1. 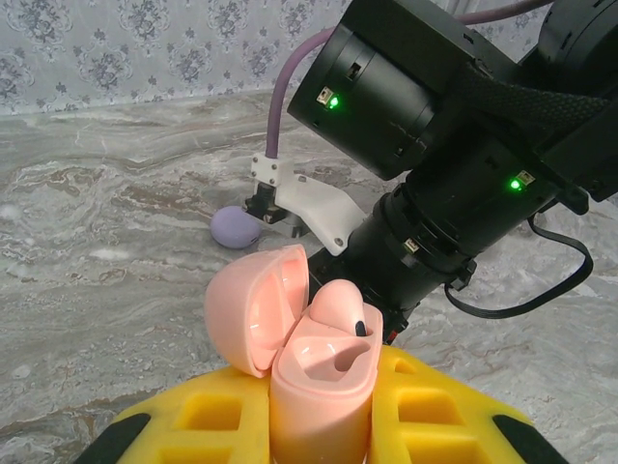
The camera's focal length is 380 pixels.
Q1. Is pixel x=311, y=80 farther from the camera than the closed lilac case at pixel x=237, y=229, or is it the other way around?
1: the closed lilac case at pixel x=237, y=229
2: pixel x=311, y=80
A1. 1

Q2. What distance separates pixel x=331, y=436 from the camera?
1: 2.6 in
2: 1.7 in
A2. 1

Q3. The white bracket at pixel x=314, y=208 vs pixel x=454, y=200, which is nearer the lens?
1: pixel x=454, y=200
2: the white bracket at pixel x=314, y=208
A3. 1

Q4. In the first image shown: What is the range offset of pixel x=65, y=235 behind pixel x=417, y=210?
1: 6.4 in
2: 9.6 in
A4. 1

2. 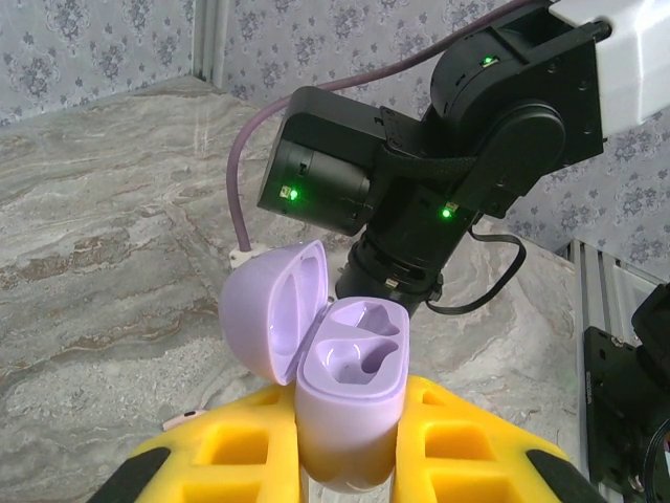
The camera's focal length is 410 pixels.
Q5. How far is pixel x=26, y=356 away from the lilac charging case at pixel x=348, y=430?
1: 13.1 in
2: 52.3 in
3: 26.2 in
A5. 1

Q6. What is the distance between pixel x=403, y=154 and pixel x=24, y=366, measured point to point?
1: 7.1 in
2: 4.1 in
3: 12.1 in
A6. 3

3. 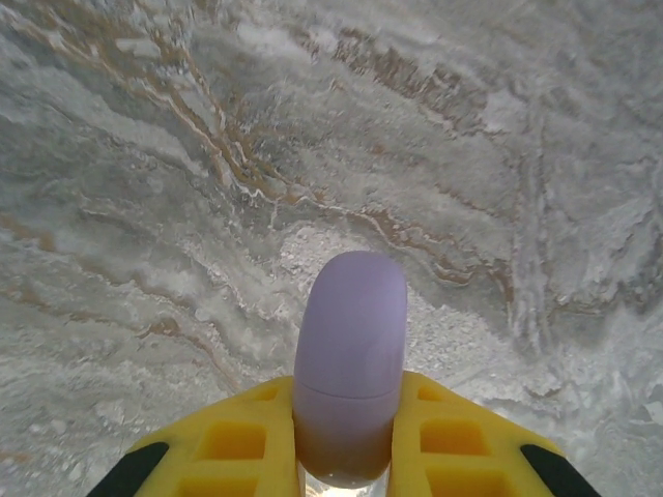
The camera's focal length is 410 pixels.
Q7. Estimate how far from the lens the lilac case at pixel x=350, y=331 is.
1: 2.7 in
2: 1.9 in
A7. 1

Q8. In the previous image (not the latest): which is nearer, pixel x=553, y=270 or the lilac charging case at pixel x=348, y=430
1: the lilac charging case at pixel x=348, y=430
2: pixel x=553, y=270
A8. 1

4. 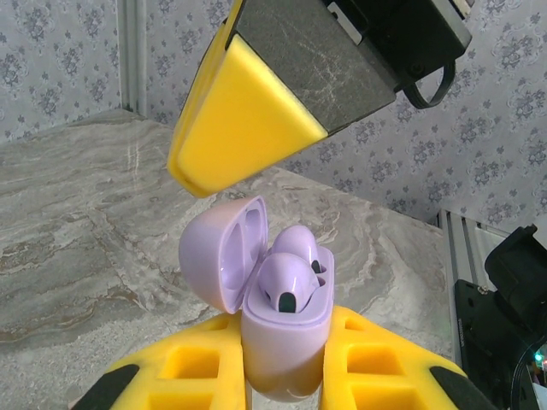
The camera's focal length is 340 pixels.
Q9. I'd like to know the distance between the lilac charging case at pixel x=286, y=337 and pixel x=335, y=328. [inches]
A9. 0.6 in

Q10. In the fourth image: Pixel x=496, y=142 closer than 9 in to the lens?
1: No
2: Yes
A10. 1

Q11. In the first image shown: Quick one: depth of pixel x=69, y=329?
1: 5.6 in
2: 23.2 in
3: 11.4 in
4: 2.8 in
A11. 3

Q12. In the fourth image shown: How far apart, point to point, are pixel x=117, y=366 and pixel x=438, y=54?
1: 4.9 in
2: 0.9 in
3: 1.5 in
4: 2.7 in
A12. 1

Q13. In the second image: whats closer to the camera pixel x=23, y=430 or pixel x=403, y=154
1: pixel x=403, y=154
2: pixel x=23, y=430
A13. 1

